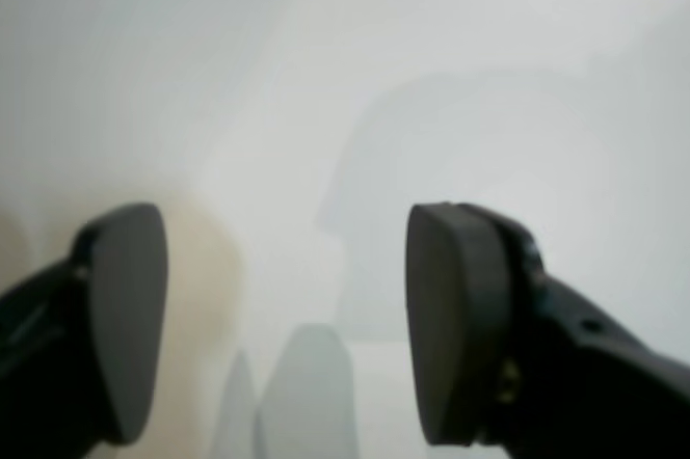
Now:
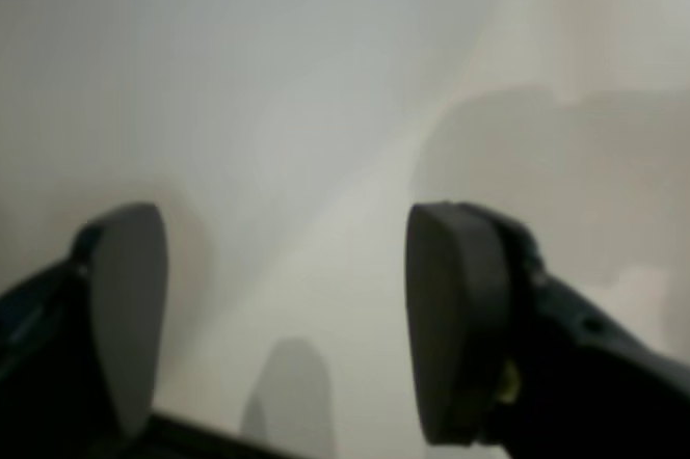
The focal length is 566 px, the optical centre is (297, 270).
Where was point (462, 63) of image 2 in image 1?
[202, 31]
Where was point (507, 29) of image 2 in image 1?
out of view
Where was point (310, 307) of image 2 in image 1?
hidden
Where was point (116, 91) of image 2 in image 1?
out of view
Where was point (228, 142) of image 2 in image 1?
out of view
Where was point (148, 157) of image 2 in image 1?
out of view
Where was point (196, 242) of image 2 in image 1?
out of view
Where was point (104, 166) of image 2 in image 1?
out of view
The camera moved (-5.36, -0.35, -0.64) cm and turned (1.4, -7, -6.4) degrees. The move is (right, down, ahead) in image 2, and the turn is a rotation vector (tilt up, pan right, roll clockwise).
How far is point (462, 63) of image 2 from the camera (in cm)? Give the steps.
Match in image 1: (202, 31)
Lens distortion: small
Without the rotation = (202, 31) rotated by (-1.4, 7, 6.4) degrees = (298, 44)
Parallax in x = 298 − 462 = -164 px
Pixels from centre = 298 − 297 = 1 px
Depth = (focal length × move right − pixels from centre × move ahead) ÷ parallax = (566 × (-5.36) − 1 × (-0.64)) ÷ (-164) = (-3033.76 − (-0.64)) ÷ (-164) = -3033.12 ÷ (-164) = 18.5 cm
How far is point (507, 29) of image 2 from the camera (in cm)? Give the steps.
Match in image 1: out of view, so can't triangulate
Depth by eye ≈ 18.4 cm
